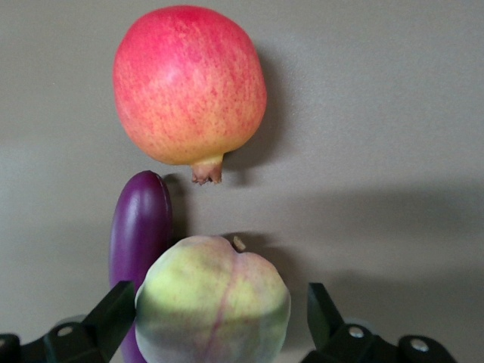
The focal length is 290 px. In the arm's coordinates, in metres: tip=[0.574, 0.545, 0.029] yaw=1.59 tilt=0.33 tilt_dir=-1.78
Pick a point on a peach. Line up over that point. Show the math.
Peach: at (212, 302)
Where the gripper would land: (224, 289)
Offset right in the image ≈ 0.008 m (measured in the arm's xy plane; from this camera angle, the point appears left of the landing spot)
Offset up in the image ≈ 0.008 m (measured in the arm's xy plane; from this camera angle, the point appears below the landing spot)
Image right, in the arm's axes = (cos(yaw), sin(yaw)) = (cos(1.59), sin(1.59)) = (-0.019, 1.000)
Image up, in the arm's axes = (-sin(yaw), cos(yaw)) = (-1.000, -0.019)
Move = offset right × image right + offset up × image up = 0.008 × (-0.019, 1.000) + 0.008 × (-1.000, -0.019) = (-0.008, 0.008) m
Goal = tip + move = (0.574, 0.545) + (-0.008, 0.008) = (0.566, 0.553) m
Length of the move = √((-0.008)² + 0.008²) = 0.011 m
Lined up already (within 0.02 m)? 0.011 < 0.02, so yes
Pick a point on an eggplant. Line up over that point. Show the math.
Eggplant: at (140, 226)
Where the gripper would land: (224, 289)
Offset right in the image ≈ -0.047 m
Offset up in the image ≈ 0.035 m
Image right, in the arm's axes = (cos(yaw), sin(yaw)) = (cos(1.59), sin(1.59)) = (-0.019, 1.000)
Image up, in the arm's axes = (-sin(yaw), cos(yaw)) = (-1.000, -0.019)
Move = offset right × image right + offset up × image up = -0.047 × (-0.019, 1.000) + 0.035 × (-1.000, -0.019) = (-0.034, -0.048) m
Goal = tip + move = (0.574, 0.545) + (-0.034, -0.048) = (0.540, 0.497) m
Length of the move = √((-0.034)² + (-0.048)²) = 0.059 m
Lined up already (within 0.02 m)? 0.059 ≥ 0.02, so no
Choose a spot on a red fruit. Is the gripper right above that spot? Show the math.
Red fruit: at (189, 84)
Where the gripper would land: (224, 289)
Offset right in the image ≈ 0.003 m
Offset up in the image ≈ 0.101 m
Image right, in the arm's axes = (cos(yaw), sin(yaw)) = (cos(1.59), sin(1.59)) = (-0.019, 1.000)
Image up, in the arm's axes = (-sin(yaw), cos(yaw)) = (-1.000, -0.019)
Move = offset right × image right + offset up × image up = 0.003 × (-0.019, 1.000) + 0.101 × (-1.000, -0.019) = (-0.101, 0.001) m
Goal = tip + move = (0.574, 0.545) + (-0.101, 0.001) = (0.473, 0.546) m
Length of the move = √((-0.101)² + 0.001²) = 0.101 m
Lined up (within 0.02 m)? 0.101 ≥ 0.02, so no
